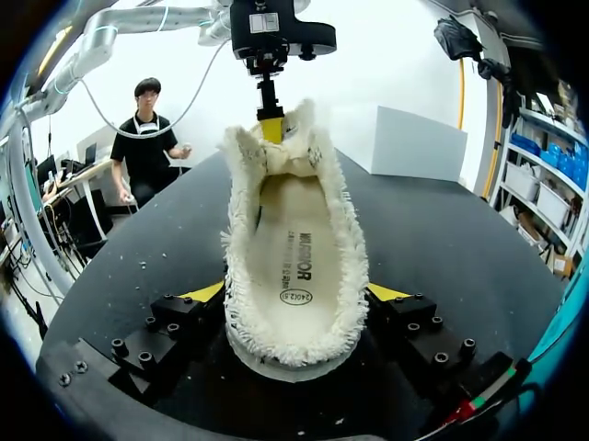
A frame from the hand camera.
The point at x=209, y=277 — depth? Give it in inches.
That's 5in.
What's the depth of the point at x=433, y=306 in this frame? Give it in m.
Maybe 0.06m.
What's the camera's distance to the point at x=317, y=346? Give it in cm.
Maybe 6cm.
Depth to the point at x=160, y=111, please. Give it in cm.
The point at x=160, y=111 sits about 122cm away.
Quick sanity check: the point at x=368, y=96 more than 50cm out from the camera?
Yes
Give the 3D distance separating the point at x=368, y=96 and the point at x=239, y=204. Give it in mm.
About 1479mm, straight-line.
